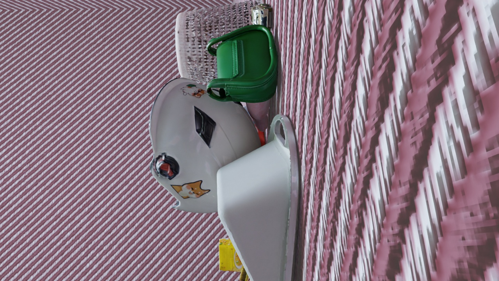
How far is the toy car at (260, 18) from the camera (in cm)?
66.5
